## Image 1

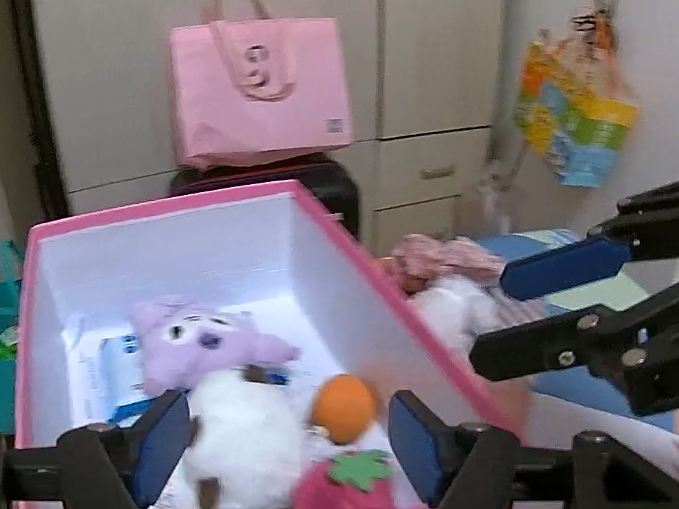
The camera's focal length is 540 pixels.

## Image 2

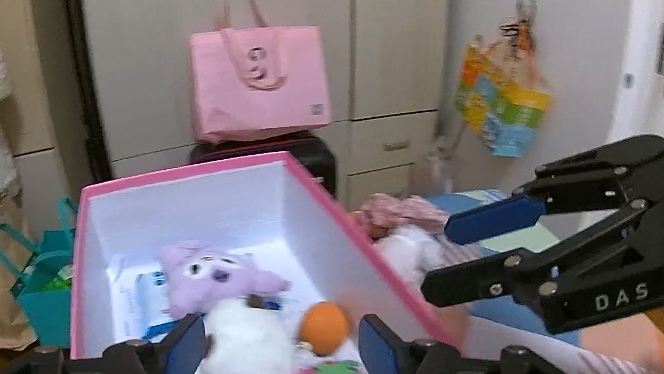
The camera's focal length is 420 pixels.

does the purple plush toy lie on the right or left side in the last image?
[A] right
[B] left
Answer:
[B] left
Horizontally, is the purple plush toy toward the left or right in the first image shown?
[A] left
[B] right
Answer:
[A] left
